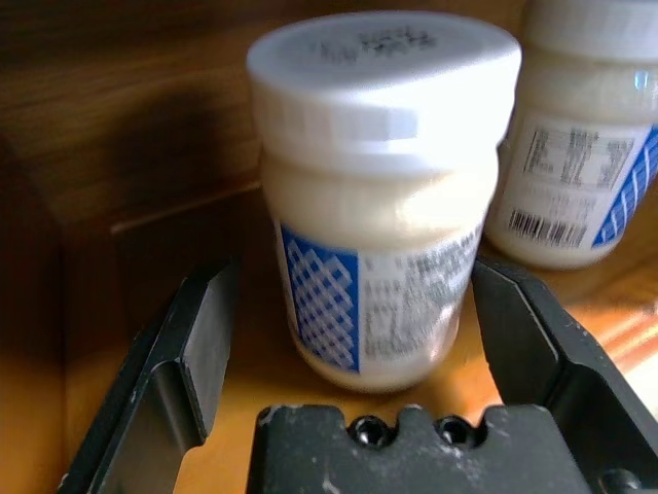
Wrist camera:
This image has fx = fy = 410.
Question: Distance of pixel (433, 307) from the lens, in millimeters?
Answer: 101 millimeters

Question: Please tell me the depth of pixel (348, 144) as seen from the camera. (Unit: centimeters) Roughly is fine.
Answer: 7 centimeters

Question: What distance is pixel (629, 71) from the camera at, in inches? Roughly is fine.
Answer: 4 inches

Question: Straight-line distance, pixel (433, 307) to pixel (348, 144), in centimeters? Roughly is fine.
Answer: 5 centimeters

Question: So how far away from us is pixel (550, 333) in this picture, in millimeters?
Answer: 75 millimeters

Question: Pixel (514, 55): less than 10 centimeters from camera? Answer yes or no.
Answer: yes

